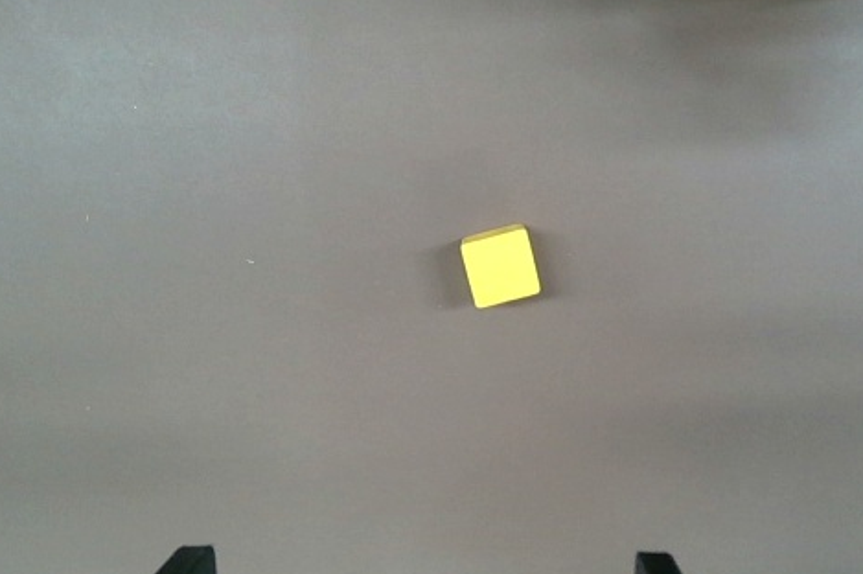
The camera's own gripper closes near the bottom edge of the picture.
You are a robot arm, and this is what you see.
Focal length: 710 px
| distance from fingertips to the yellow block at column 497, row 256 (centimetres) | 36.9 |
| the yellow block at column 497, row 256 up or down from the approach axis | up |
